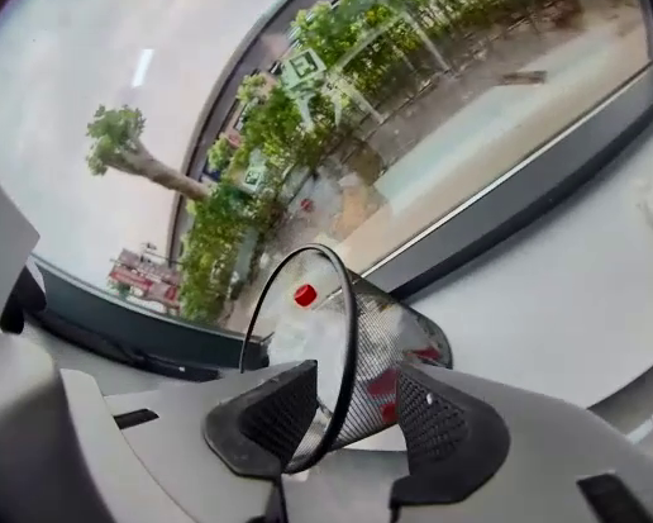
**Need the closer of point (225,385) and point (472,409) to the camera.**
point (472,409)

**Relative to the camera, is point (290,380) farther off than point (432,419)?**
Yes.

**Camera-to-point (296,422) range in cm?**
7.7

